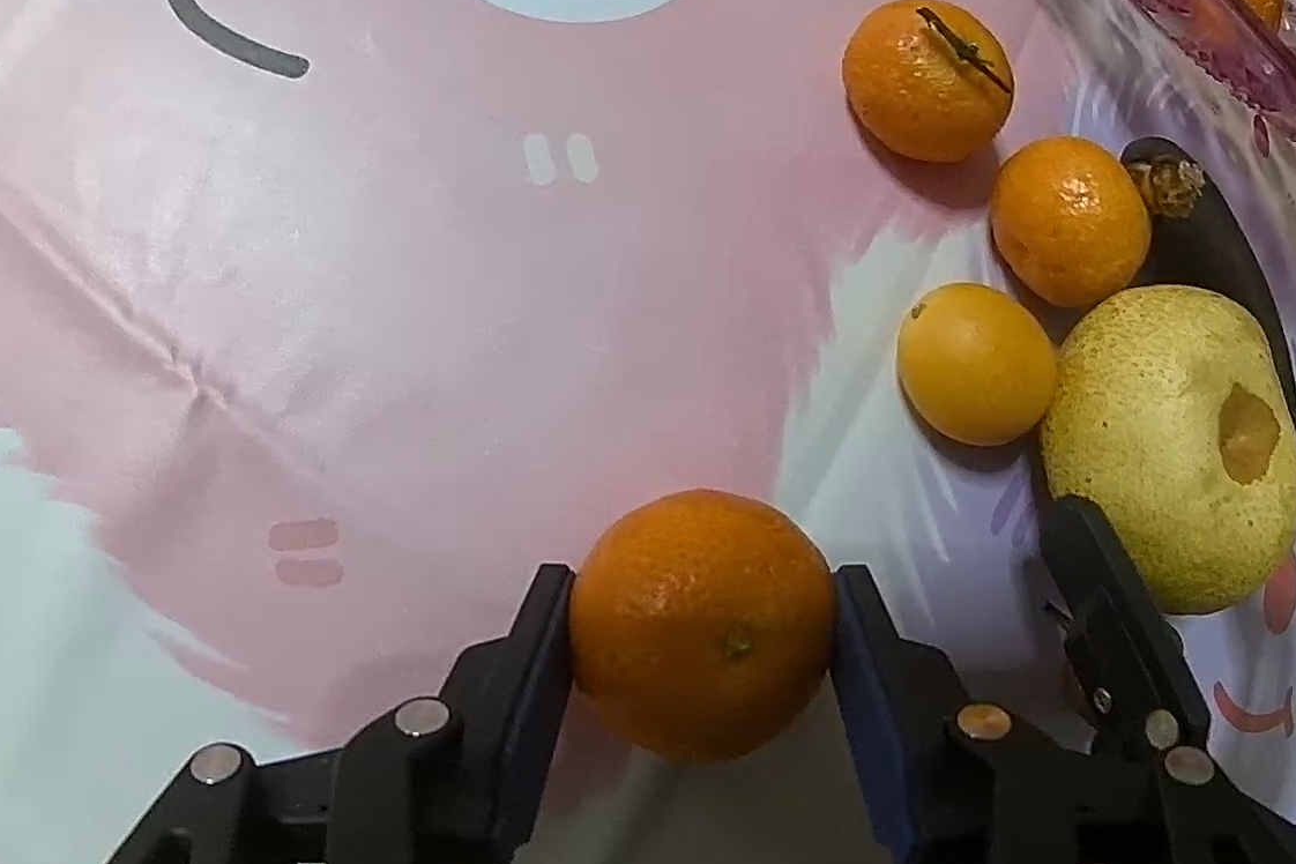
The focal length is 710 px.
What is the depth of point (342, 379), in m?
0.122
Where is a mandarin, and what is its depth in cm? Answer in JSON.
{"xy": [704, 624], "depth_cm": 10.0}
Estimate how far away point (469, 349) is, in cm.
12.9
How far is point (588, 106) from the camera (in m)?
0.140
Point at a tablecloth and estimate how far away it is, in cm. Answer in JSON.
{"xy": [236, 318], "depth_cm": 11.7}
